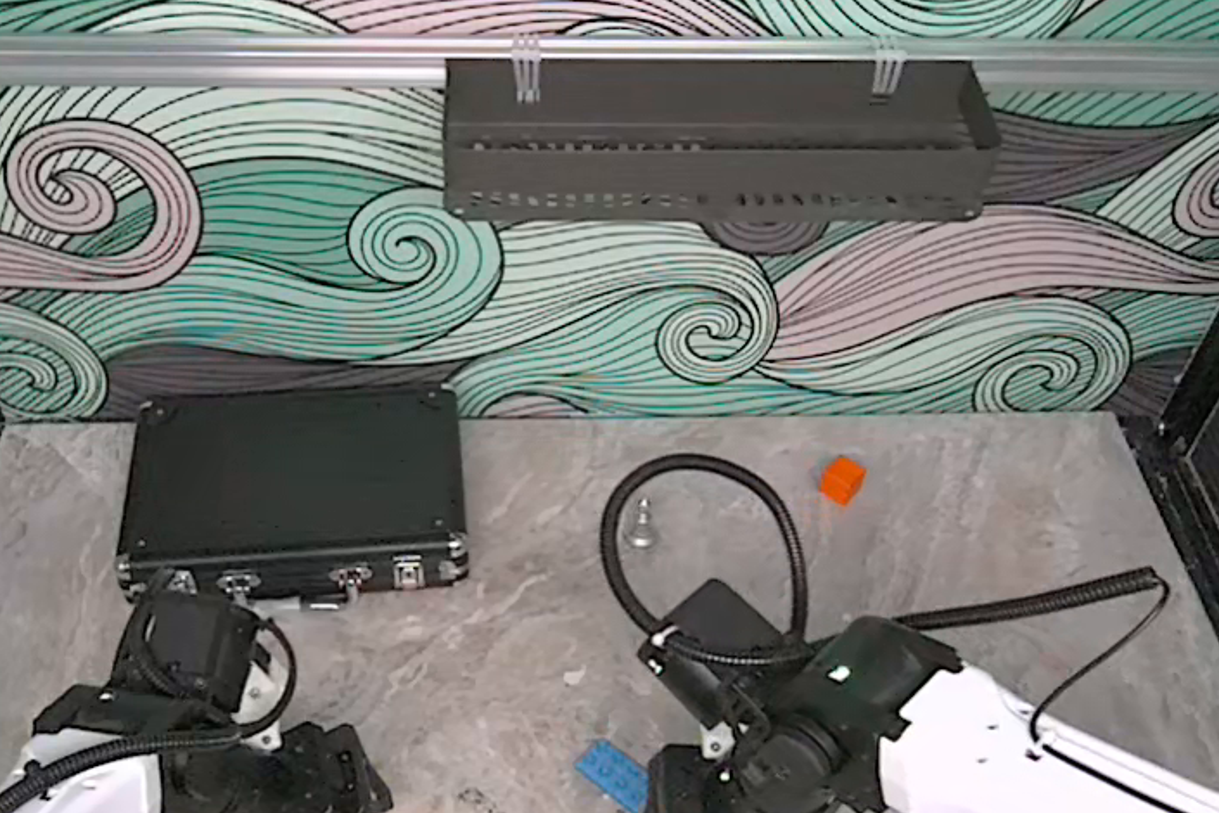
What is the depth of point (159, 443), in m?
1.156
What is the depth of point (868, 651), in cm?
60.2
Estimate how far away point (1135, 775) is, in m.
0.510
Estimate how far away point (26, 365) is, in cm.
123.2
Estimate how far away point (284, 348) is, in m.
1.246
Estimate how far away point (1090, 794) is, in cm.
50.9
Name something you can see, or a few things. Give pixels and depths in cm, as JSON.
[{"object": "black hard case", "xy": [363, 473], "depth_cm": 109.1}]
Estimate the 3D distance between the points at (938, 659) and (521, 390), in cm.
72.7
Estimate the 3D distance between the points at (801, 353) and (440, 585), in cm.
42.2
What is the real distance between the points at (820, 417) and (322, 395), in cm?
49.3
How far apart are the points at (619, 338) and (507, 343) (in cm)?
10.8
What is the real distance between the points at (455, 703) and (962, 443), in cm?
56.6
